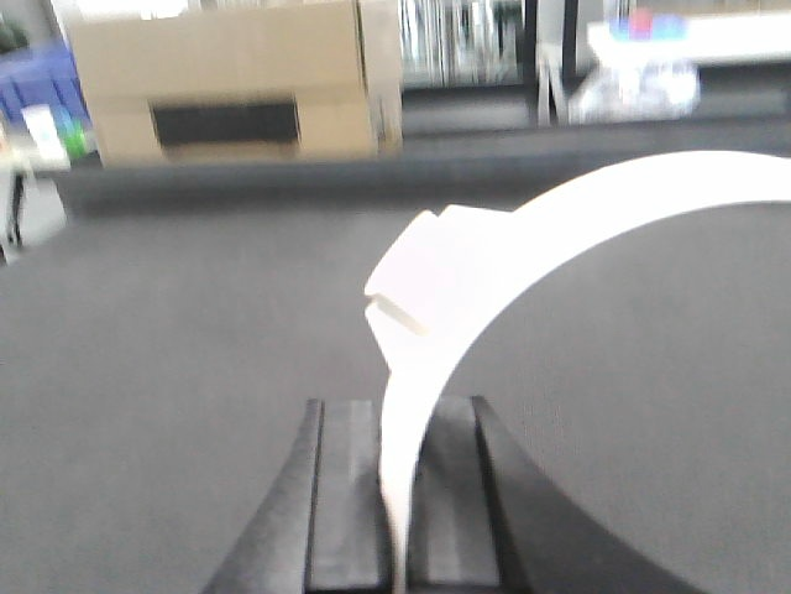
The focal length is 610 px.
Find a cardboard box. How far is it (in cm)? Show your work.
Pixel: (284, 81)
Opposite edges: (84, 94), (401, 75)
Span in the image = √((401 - 84)² + (94 - 75)²) = 318 px
Actual span ≈ 50.3 cm
Distance = focal length · actual span / span in the image = 610 · 50.3 / 318 = 96.5 cm
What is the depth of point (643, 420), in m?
0.480
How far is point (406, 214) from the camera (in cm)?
87.1
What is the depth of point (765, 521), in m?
0.392
